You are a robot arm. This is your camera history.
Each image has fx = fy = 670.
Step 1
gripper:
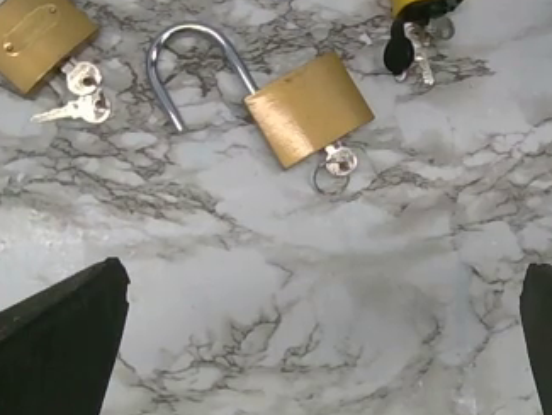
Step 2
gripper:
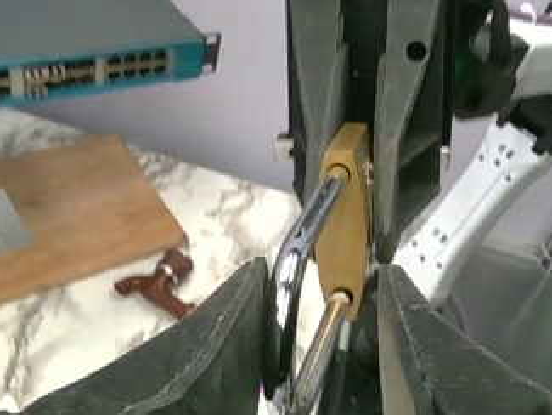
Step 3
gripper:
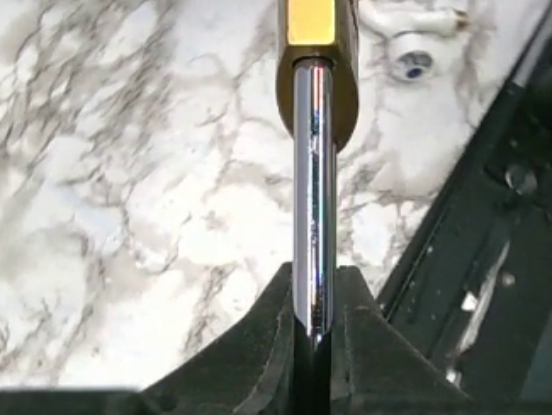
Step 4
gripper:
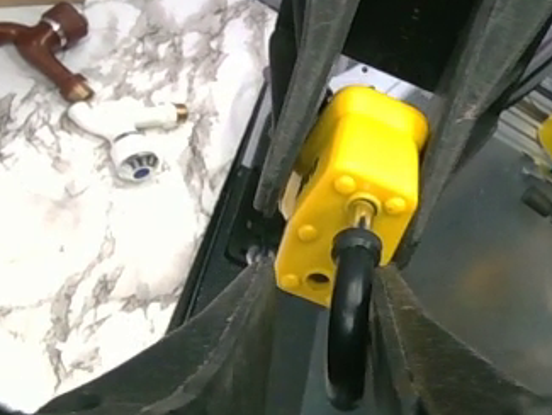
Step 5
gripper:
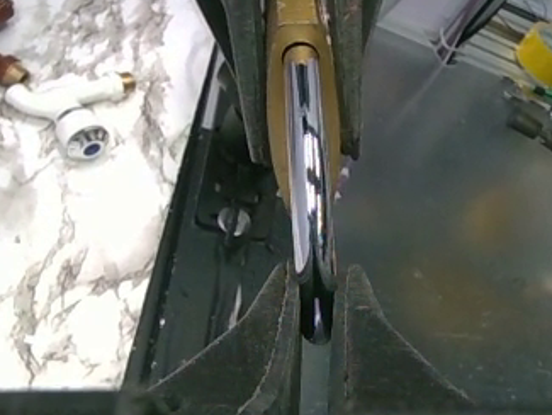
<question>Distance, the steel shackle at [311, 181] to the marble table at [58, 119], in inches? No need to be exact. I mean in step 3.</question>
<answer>18in</answer>
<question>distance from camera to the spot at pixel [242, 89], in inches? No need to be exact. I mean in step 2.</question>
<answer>36in</answer>
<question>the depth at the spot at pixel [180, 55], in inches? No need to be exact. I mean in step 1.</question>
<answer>16in</answer>
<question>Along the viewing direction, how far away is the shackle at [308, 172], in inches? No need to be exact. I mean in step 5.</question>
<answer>6in</answer>
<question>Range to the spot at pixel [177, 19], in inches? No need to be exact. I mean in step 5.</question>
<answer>29in</answer>
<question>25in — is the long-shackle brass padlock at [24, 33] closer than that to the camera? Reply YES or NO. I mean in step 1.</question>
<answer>YES</answer>
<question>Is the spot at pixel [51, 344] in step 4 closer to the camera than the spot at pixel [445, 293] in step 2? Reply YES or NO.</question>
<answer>YES</answer>
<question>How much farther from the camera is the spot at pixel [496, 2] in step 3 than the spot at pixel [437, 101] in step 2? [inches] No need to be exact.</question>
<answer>16in</answer>
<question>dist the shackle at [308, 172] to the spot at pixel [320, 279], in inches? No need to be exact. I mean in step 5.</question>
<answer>1in</answer>
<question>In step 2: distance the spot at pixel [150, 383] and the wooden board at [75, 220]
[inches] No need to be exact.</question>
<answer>31in</answer>
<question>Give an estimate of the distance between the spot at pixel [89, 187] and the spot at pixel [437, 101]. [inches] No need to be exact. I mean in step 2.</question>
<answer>27in</answer>
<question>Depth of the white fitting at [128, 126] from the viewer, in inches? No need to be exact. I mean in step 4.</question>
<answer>26in</answer>
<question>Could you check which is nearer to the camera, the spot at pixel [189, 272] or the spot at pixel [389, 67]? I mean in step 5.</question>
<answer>the spot at pixel [189, 272]</answer>
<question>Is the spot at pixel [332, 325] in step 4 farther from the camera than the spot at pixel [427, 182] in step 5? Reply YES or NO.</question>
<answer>NO</answer>
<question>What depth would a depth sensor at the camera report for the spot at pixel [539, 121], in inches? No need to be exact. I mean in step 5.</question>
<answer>34in</answer>
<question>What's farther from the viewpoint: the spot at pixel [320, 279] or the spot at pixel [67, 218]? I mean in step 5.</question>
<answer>the spot at pixel [67, 218]</answer>
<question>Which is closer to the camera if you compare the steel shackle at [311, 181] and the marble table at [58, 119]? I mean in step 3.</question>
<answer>the steel shackle</answer>
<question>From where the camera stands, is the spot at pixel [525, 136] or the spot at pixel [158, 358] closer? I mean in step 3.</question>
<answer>the spot at pixel [158, 358]</answer>
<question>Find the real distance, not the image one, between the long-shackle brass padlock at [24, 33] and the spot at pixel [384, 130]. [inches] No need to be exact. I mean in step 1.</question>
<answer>9in</answer>
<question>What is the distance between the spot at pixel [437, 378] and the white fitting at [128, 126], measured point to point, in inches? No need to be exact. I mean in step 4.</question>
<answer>23in</answer>
